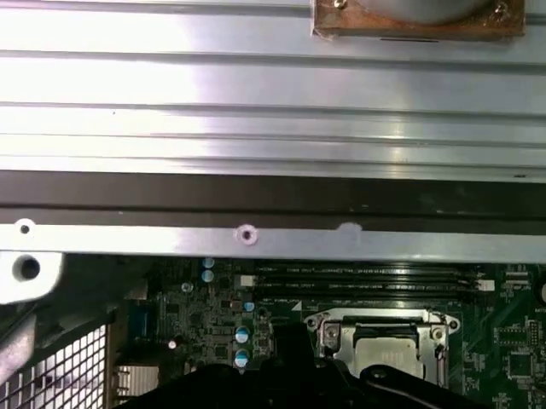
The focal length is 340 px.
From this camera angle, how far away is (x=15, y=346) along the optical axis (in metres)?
0.09

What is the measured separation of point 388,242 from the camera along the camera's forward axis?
0.07 metres

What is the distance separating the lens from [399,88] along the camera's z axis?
10.00 inches

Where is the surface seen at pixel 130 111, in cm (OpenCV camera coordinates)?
(-10.5, -7.2, 25.1)

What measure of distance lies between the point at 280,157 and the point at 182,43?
11.3 cm

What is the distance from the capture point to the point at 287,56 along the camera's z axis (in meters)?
0.25

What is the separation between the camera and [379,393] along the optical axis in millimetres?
102

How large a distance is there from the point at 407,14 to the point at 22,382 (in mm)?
303

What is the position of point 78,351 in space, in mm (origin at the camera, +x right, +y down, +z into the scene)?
(-90, 67, 156)

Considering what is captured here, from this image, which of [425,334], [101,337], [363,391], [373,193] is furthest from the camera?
[425,334]

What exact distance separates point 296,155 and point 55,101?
0.18 m

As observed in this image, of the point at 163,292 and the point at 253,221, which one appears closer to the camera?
the point at 253,221

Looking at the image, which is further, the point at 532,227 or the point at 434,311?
the point at 434,311

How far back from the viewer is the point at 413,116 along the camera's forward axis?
25.5cm

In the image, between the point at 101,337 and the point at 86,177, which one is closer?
the point at 86,177

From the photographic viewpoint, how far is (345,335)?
0.21m

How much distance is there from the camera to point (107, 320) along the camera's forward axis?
0.18m

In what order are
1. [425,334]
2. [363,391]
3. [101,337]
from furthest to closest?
[425,334]
[101,337]
[363,391]

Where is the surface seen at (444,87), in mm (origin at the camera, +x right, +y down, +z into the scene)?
(131, -92, 255)

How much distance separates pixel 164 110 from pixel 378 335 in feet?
0.71

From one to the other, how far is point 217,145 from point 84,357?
0.518ft

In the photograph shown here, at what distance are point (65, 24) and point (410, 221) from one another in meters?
0.29

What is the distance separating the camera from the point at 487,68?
0.26m
